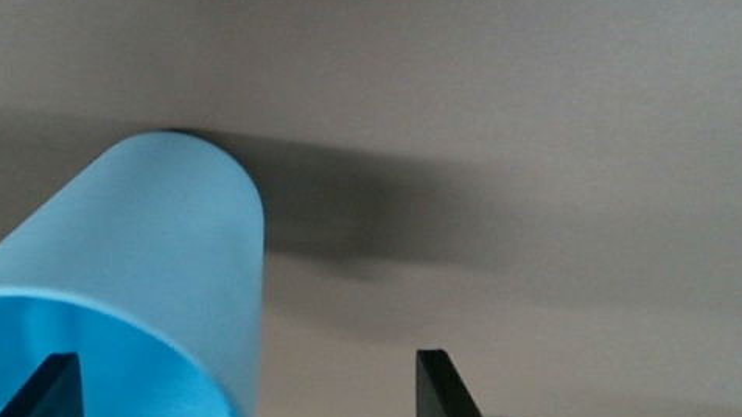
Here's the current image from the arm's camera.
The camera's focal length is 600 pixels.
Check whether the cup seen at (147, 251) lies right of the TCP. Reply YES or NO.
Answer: NO
